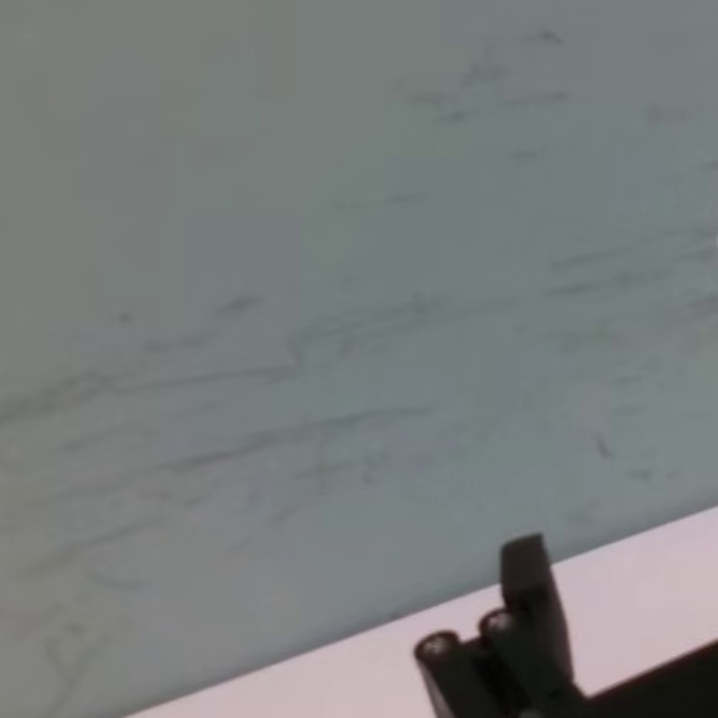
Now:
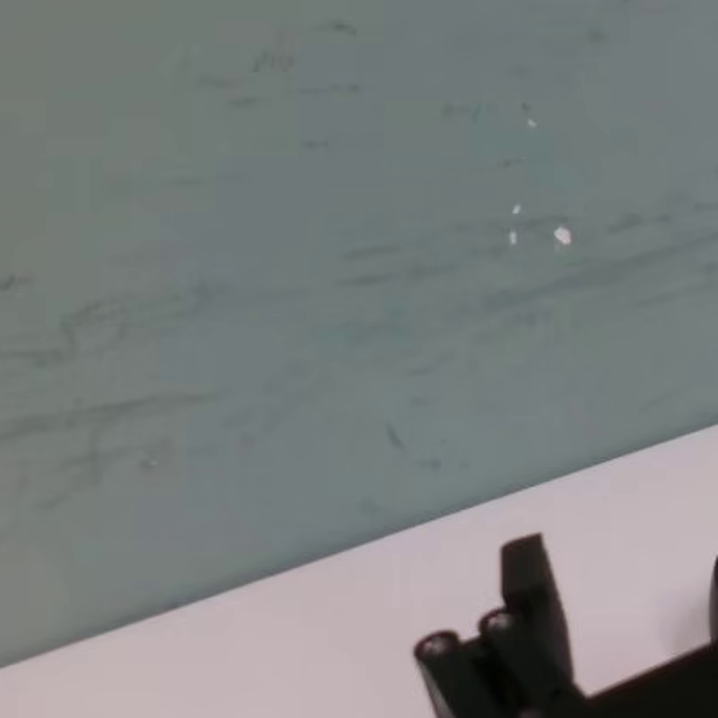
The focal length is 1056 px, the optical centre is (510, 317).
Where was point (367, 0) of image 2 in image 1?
[572, 8]
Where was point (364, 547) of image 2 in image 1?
[577, 559]
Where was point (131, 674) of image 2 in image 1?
[365, 684]
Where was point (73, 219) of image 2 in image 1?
[297, 241]
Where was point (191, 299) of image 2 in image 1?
[407, 314]
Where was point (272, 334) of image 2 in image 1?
[484, 346]
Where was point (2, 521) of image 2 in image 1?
[238, 532]
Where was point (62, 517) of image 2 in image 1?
[292, 529]
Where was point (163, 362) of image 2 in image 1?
[382, 377]
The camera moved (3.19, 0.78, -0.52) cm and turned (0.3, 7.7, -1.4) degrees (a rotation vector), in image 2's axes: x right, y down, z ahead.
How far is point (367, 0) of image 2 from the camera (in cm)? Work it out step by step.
In image 1: (572, 8)
Lens distortion: small
Without the rotation = (572, 8) rotated by (-0.3, -7.7, 1.4) degrees = (437, 14)
Disparity in x = 437 - 367 = 70 px
Pixels from centre = 437 - 510 = -73 px
Depth = (focal length · move right - pixels from centre · move ahead) / disparity = (1056 · 3.19 - (-73) · (-0.52)) / 70 = (3368.64 - 37.96) / 70 = 3330.68 / 70 = 47.6 cm
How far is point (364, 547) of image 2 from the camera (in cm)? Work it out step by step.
In image 1: (577, 559)
Lens distortion: small
Without the rotation = (577, 559) rotated by (-0.3, -7.7, 1.4) degrees = (429, 565)
Disparity in x = 429 - 364 = 65 px
Pixels from centre = 429 - 510 = -81 px
Depth = (focal length · move right - pixels from centre · move ahead) / disparity = (1056 · 3.19 - (-81) · (-0.52)) / 65 = (3368.64 - 42.12) / 65 = 3326.52 / 65 = 51.2 cm
